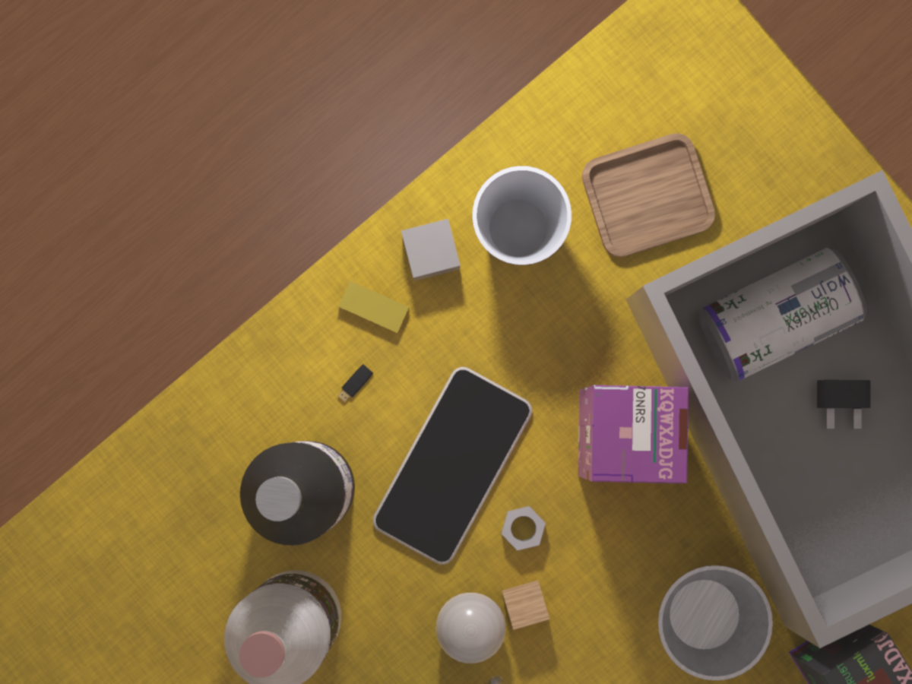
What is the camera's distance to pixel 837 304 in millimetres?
1695

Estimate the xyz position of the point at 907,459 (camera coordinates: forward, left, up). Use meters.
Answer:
(1.754, -0.373, -0.097)

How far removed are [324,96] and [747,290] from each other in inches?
42.24

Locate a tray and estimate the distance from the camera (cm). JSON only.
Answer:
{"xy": [648, 195], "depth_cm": 176.3}

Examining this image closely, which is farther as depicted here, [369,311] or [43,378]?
[43,378]

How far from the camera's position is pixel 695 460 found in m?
1.76

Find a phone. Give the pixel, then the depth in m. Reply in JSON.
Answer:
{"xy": [452, 465], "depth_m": 1.749}

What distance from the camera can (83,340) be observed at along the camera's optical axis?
265.9 centimetres

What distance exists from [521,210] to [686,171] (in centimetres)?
14.1

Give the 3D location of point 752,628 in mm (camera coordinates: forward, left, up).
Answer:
(1711, -238, -230)

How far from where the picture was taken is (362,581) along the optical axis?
1.75m

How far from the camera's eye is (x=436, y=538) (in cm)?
174.7

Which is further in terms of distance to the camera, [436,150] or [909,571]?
[436,150]

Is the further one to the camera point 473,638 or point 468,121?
point 468,121

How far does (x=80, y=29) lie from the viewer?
267.5 centimetres

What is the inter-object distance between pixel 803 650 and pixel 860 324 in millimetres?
272

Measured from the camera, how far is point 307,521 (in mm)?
1538

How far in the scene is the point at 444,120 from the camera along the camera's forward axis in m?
2.67

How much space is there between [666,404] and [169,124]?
1257 mm
